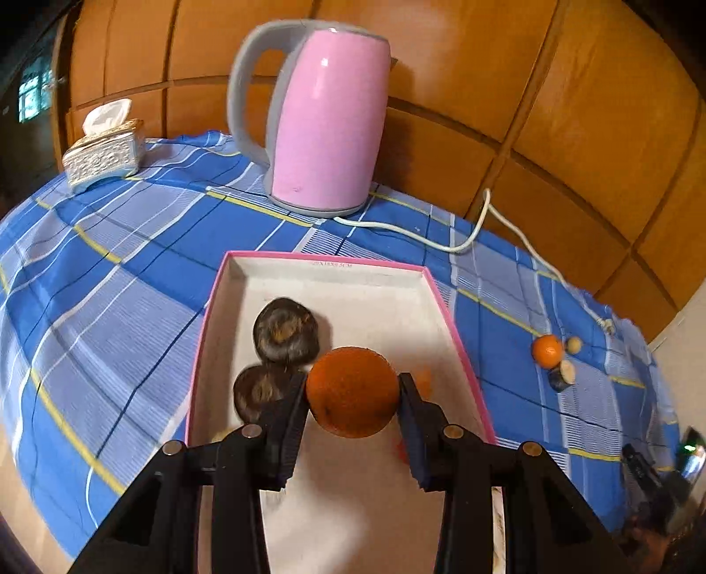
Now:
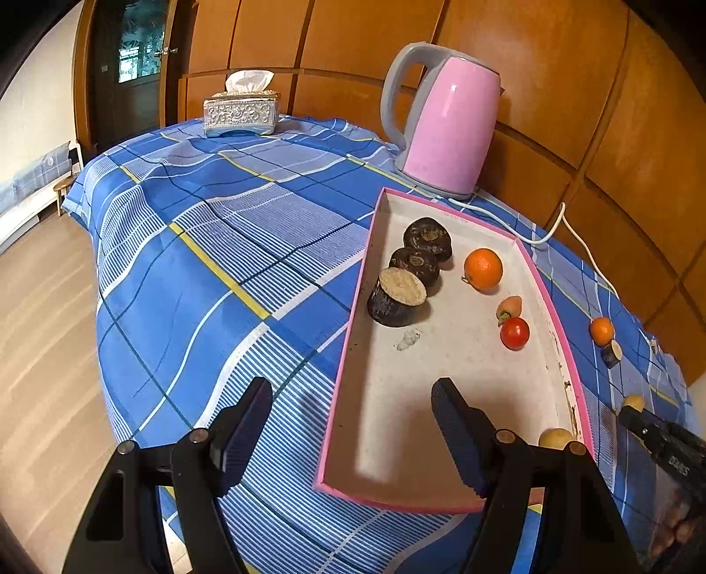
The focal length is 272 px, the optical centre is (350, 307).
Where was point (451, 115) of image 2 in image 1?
[320, 110]
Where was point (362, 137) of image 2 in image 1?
[234, 150]
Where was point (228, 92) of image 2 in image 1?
[87, 136]
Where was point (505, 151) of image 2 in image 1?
[410, 133]
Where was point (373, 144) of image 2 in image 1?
[243, 159]
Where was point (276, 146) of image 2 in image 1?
[136, 193]
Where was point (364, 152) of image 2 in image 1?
[234, 173]
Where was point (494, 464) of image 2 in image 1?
on the gripper
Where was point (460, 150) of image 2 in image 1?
[339, 155]
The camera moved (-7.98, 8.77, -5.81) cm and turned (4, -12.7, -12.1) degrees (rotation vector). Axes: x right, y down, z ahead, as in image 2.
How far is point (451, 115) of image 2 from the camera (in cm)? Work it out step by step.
Same point in image 1: (320, 110)
Lens distortion: too large to triangulate
Estimated depth ~ 28.8 cm
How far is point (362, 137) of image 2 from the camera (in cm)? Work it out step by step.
Same point in image 1: (234, 150)
Lens distortion: too large to triangulate
Estimated depth ~ 52.5 cm
